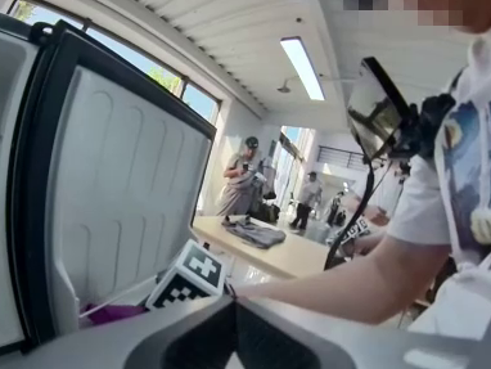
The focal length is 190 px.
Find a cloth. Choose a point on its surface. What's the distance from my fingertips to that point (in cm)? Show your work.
Where the fingertips would meet: at (242, 294), depth ≈ 11.0 cm
Cloth: at (260, 237), depth ≈ 113.9 cm
Ahead = object depth - fingertip depth = 113.9 - 11.0 = 102.9 cm
Right of the fingertips ≈ 17.5 cm
Down from the fingertips ≈ 13.7 cm
Total distance = √(ahead² + right² + down²) = √(102.9² + 17.5² + 13.7²) = 105.3 cm
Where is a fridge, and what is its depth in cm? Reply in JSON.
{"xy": [68, 205], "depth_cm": 17.1}
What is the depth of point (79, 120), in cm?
15.7
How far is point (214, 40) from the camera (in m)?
2.045
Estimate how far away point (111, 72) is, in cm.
16.8
